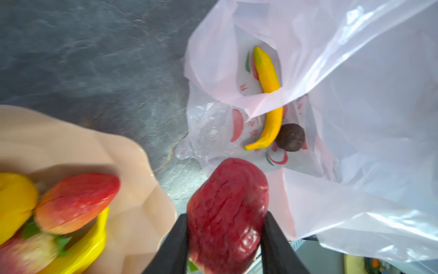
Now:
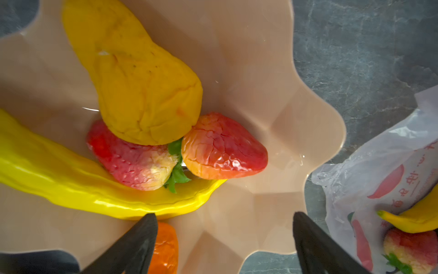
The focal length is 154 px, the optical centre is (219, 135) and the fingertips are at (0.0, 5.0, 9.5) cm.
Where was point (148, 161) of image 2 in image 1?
[15, 254]
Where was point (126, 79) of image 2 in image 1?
out of view
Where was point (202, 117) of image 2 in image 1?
[41, 195]
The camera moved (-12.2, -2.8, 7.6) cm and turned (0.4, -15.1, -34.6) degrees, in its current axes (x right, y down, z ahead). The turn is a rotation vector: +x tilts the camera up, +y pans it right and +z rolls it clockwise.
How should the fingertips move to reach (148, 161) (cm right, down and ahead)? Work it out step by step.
Match in image 1: (15, 254)
Lens distortion: small
Corrected for the turn = (15, 254) rotated by (-0.4, 15.1, 34.6) degrees = (77, 132)
Parallax in x = 77 - 148 = -71 px
Pixels from centre = 77 - 219 = -142 px
Depth = (focal length * move right - pixels from centre * move ahead) / parallax = (154 * (-12.2) - (-142) * 7.6) / (-71) = (-1878.8 - (-1079.2)) / (-71) = -799.6 / (-71) = 11.3 cm
Right of the camera = (x - centre x) * depth / focal length = (148 - 219) * 11.3 / 154 = -5.2 cm
Down from the camera = (y - centre y) * depth / focal length = (161 - 135) * 11.3 / 154 = 1.9 cm
Offset = (right, down, depth) - fingertips = (-5.2, 1.9, 11.3) - (0.0, 5.0, 9.5) = (-5.2, -3.1, 1.8) cm
Would closing now pinch that exact spot? no
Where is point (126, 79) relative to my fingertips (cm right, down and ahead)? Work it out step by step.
Match in image 1: out of view, so can't triangulate
Depth by eye ≈ 7.8 cm
Right of the camera ≈ -4.8 cm
Down from the camera ≈ -2.7 cm
Offset = (right, down, depth) - fingertips = (-4.8, -2.7, 7.8) - (0.0, 5.0, 9.5) = (-4.8, -7.7, -1.7) cm
Would closing now pinch that exact spot? no
